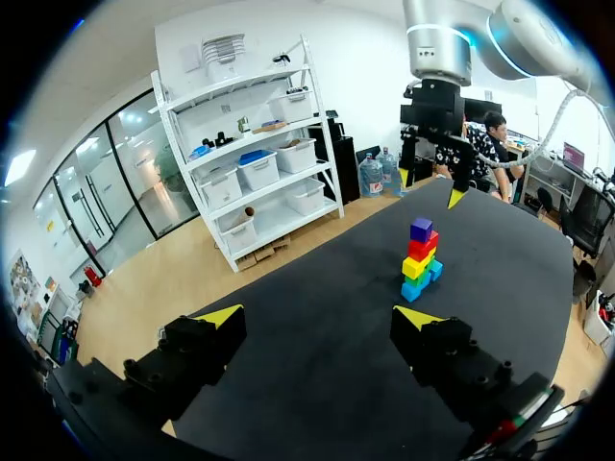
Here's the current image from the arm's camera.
Question: How far back from the lens is the tower at (420, 260)? A rough figure will do.
Answer: approx. 31 cm

Question: please estimate depth for the spot at (240, 390)
A rough figure will do.
Answer: approx. 26 cm

Question: Work out how far the spot at (240, 390) is from the tower at (420, 260). A rough figure will do.
Answer: approx. 39 cm

Question: The spot at (326, 78) and the spot at (228, 115): distance? A rough figure will do.
Answer: approx. 106 cm

